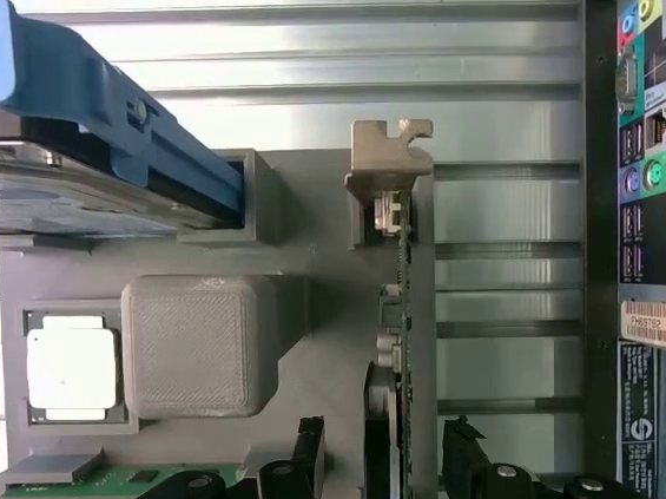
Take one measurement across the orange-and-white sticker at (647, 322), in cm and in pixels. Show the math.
Real size ≈ 1.8 cm
Edge pixels: (646, 343), (649, 301)
Size in the image = √((649 - 646)² + (343 - 301)²) = 42 px
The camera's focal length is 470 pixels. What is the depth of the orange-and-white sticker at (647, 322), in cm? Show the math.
Distance = focal length · real size / size in the image = 470 · 1.8 / 42 = 20.1 cm
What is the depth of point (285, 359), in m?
0.231
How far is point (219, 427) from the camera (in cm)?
23.1
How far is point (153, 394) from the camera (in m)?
0.091
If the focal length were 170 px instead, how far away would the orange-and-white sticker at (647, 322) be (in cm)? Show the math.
Distance = focal length · real size / size in the image = 170 · 1.8 / 42 = 7.3 cm
